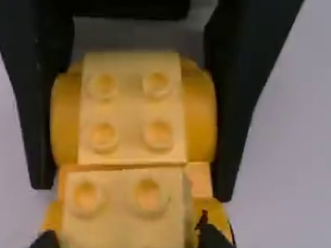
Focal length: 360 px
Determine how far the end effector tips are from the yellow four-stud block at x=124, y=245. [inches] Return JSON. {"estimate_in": 0.4}
